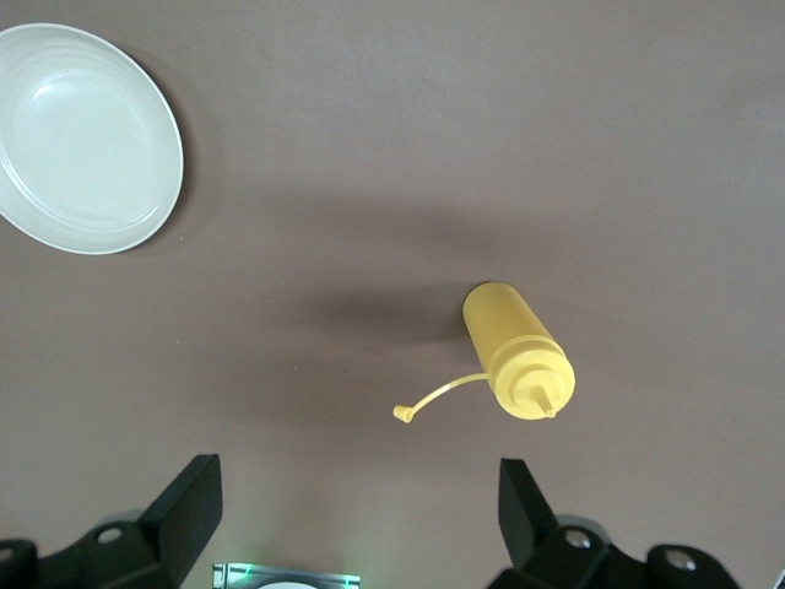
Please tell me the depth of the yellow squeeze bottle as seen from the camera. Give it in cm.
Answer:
About 35.0 cm from the camera.
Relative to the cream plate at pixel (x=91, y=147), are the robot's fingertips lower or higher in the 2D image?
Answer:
The robot's fingertips are lower in the 2D image.
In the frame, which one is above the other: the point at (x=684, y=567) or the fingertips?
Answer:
The fingertips appear above the point at (x=684, y=567) in the frame.
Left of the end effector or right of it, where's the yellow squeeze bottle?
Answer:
I'm going with right.
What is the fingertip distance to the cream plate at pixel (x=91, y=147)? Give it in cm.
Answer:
It's 44.6 cm.
